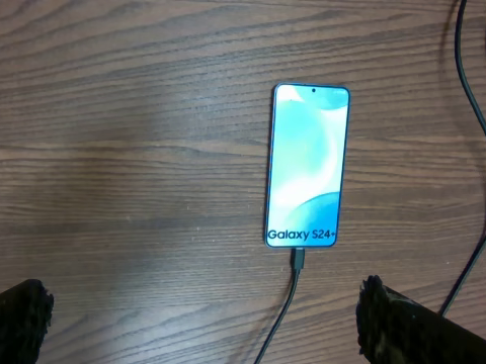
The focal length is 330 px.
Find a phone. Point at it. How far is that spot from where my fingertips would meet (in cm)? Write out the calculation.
Where the fingertips would meet: at (205, 298), depth ≈ 9.5 cm
Phone: at (310, 105), depth ≈ 30.8 cm
Forward = object depth - fingertip depth = 30.8 - 9.5 = 21.3 cm
Right of the fingertips ≈ 9.6 cm
Down from the fingertips ≈ -10.6 cm
Straight-line distance = sqrt(forward^2 + right^2 + down^2) = sqrt(21.3^2 + 9.6^2 + (-10.6)^2) = 25.7 cm
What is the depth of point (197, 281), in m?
0.325
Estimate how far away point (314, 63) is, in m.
0.311
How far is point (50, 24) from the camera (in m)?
0.272
